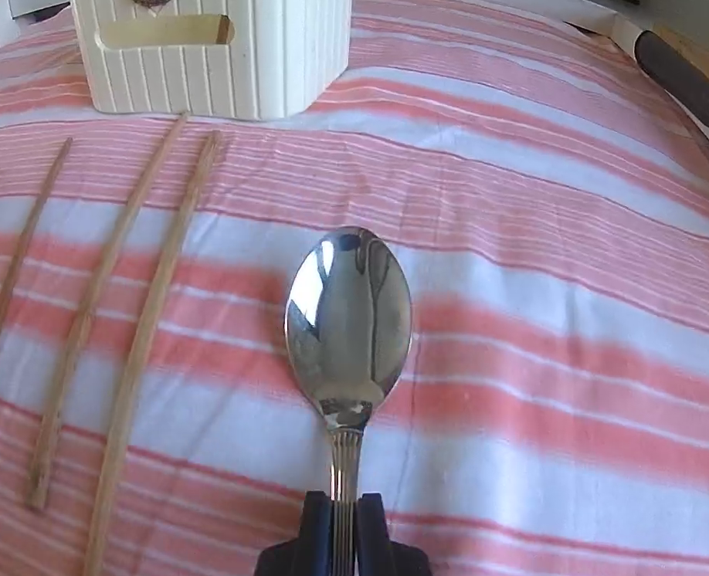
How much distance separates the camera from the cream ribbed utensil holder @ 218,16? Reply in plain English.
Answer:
215 mm.
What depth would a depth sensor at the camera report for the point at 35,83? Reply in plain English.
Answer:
Estimated at 327 mm.
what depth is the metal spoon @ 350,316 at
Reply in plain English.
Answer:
Approximately 144 mm.
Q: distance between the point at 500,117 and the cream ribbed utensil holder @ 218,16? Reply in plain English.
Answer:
Straight line: 178 mm.
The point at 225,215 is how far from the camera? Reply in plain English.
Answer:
Close to 198 mm.
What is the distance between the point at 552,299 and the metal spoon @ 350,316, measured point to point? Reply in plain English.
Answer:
approx 87 mm
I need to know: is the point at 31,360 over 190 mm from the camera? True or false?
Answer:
false
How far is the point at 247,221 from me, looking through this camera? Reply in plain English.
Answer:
Estimated at 196 mm.
